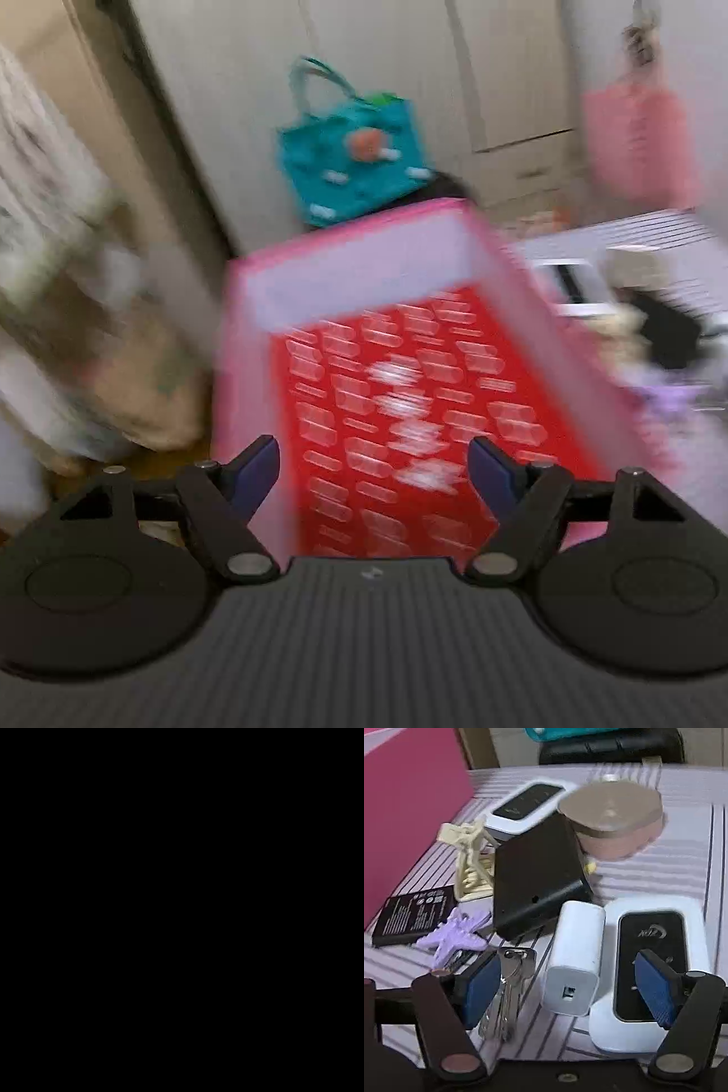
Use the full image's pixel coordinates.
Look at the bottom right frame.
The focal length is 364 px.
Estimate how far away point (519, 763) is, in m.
1.138
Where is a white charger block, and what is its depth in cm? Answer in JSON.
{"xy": [573, 964], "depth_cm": 15.7}
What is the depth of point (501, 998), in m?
0.197
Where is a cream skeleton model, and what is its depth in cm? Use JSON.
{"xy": [472, 857], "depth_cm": 25.8}
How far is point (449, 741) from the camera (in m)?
0.338
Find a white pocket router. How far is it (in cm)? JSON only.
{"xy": [651, 933], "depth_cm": 19.9}
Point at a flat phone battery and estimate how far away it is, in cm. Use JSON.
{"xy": [413, 915], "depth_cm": 25.4}
